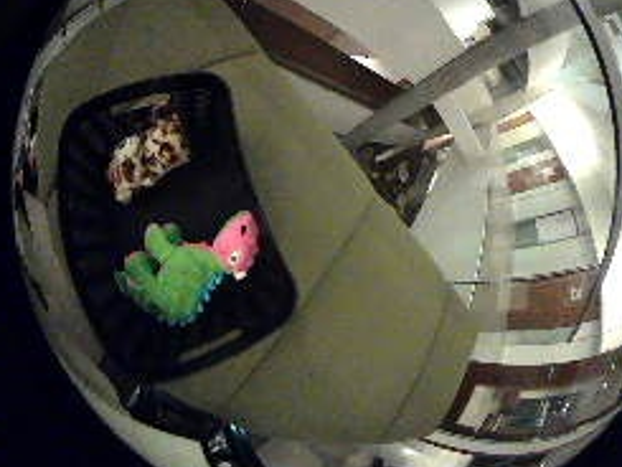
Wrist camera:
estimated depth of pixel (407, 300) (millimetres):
570
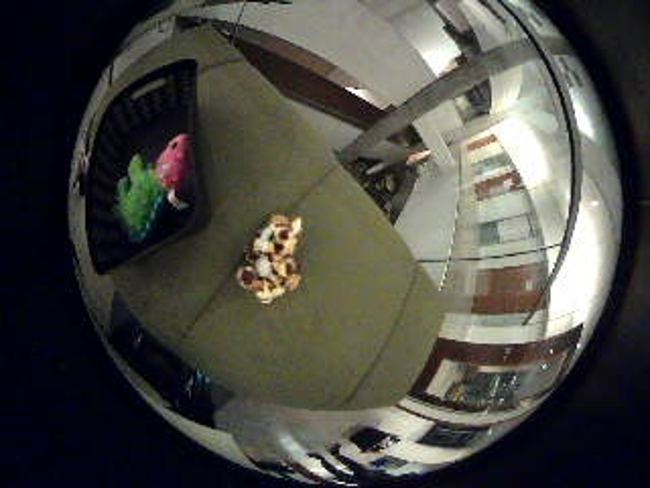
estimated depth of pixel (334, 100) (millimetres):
4145
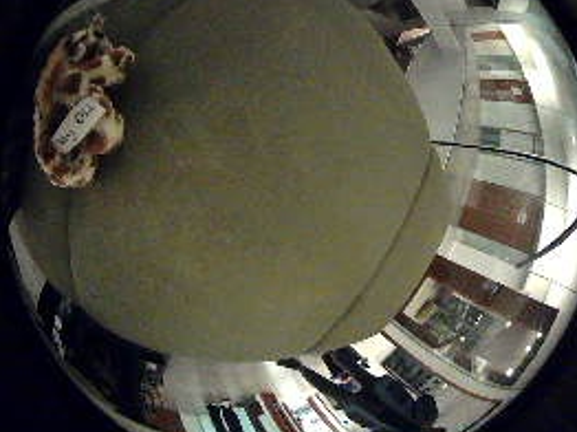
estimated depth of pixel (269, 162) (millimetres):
175
